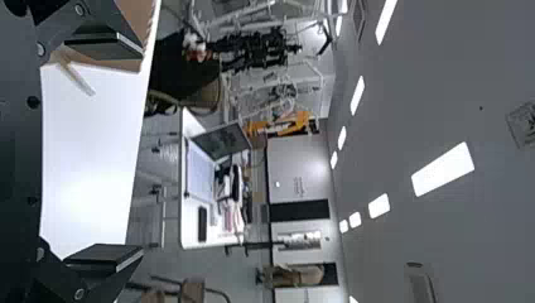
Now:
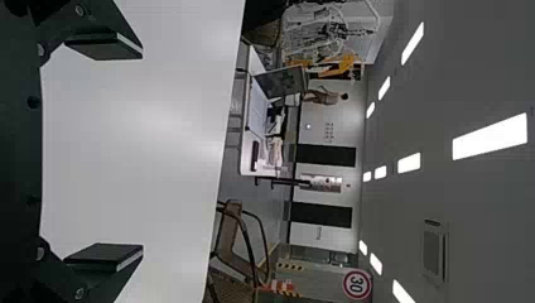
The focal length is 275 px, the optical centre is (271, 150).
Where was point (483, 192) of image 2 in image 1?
[452, 224]
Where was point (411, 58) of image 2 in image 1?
[359, 108]
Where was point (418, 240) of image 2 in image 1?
[405, 286]
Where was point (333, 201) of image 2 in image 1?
[315, 258]
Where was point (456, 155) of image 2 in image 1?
[418, 192]
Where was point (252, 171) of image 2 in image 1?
[201, 241]
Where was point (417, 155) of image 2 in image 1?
[384, 197]
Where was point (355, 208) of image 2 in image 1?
[338, 263]
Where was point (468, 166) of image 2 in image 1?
[431, 200]
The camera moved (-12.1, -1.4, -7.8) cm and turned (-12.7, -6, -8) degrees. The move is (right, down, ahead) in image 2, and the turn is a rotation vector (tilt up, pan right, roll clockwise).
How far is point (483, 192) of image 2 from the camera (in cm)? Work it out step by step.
Match in image 1: (452, 224)
Lens distortion: small
Corrected for the turn = (452, 224) rotated by (12.7, 6, 8) degrees = (478, 191)
Disparity in x = 478 − 483 = -5 px, too small to triangulate
Estimated depth ≈ 278.5 cm
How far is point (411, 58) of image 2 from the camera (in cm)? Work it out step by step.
Match in image 1: (359, 108)
Lens distortion: small
Corrected for the turn = (359, 108) rotated by (12.7, 6, 8) degrees = (408, 56)
Disparity in x = 408 − 411 = -3 px, too small to triangulate
Estimated depth ≈ 557.7 cm
